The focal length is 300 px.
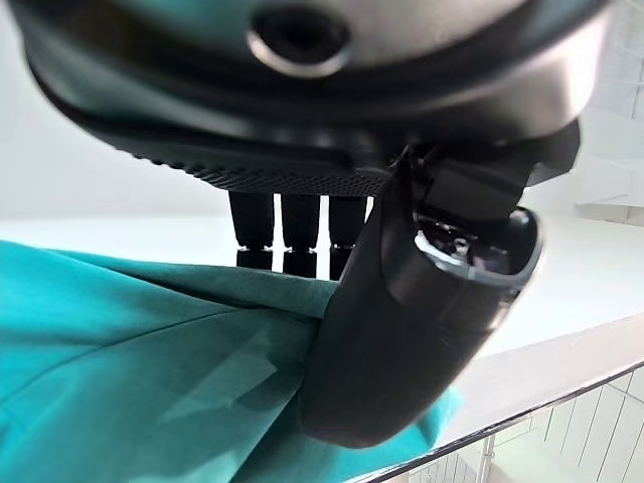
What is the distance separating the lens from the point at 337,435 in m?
0.10

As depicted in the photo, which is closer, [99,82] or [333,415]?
[99,82]

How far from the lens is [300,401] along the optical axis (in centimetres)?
10.2

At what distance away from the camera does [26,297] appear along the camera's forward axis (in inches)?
4.30

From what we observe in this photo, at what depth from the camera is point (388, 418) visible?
8.8 centimetres

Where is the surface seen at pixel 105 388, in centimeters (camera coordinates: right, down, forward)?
(-7.7, 4.5, 10.2)

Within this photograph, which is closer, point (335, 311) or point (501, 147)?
point (501, 147)

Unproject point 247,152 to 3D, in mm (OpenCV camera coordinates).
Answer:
(-18, -20, 61)

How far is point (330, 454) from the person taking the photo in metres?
0.11

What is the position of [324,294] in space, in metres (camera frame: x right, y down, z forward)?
(-0.004, 0.015, 0.110)

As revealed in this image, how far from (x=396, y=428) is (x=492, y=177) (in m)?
0.08

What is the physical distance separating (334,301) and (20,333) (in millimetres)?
114

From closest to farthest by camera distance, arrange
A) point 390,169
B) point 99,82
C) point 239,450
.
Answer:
1. point 99,82
2. point 390,169
3. point 239,450

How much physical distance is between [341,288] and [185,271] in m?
0.07

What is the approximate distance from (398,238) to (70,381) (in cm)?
12.0

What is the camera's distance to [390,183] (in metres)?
0.07

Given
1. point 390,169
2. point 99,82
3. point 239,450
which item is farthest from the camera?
point 239,450

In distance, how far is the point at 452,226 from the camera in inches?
2.75

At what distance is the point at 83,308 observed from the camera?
0.11 metres

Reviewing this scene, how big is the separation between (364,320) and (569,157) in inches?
2.18

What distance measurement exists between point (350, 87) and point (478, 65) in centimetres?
1.8

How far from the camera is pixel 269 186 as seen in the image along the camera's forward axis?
9.0 cm

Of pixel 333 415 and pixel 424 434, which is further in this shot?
pixel 424 434
